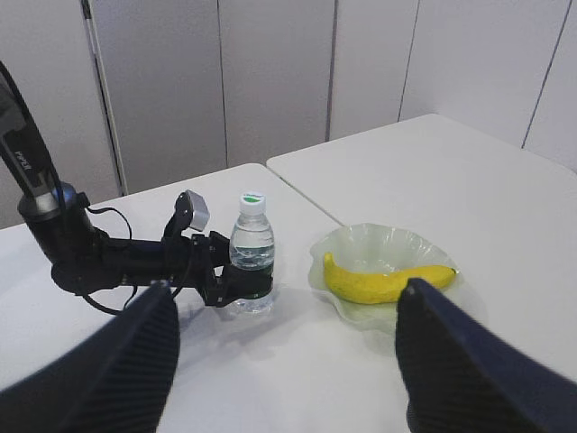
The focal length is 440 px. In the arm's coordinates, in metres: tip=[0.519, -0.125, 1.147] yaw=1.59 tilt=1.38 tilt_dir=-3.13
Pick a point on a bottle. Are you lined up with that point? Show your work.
Bottle: at (252, 244)
Going straight down, the gripper lands: below the image
Gap right in the image ≈ -0.017 m
Gap up in the image ≈ 0.344 m
Image right, in the arm's axes = (cos(yaw), sin(yaw)) = (cos(1.59), sin(1.59)) = (-0.019, 1.000)
Image up, in the arm's axes = (-sin(yaw), cos(yaw)) = (-1.000, -0.019)
Move = gap right × image right + gap up × image up = -0.017 × (-0.019, 1.000) + 0.344 × (-1.000, -0.019) = (-0.344, -0.024) m
New position = tip + move = (0.519, -0.125) + (-0.344, -0.024) = (0.175, -0.149) m
Length of the move = √((-0.344)² + (-0.024)²) = 0.345 m
Lined up (within 0.02 m)? 0.345 ≥ 0.02, so no
